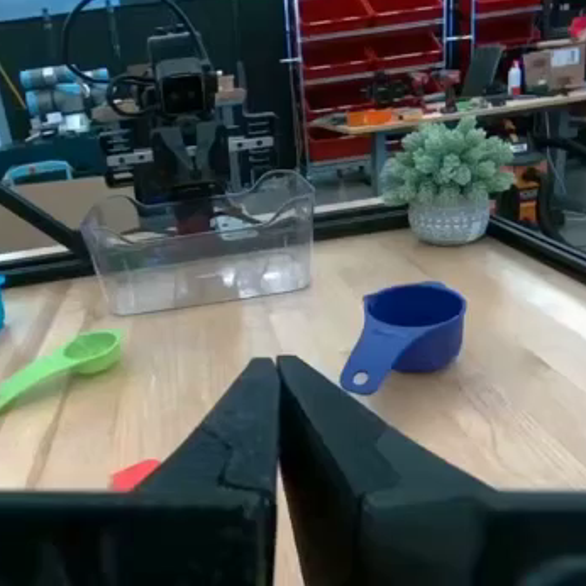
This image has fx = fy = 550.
What about the dark blue measuring cup at pixel (412,331), within 700 mm of the jaw tips?
Answer: yes
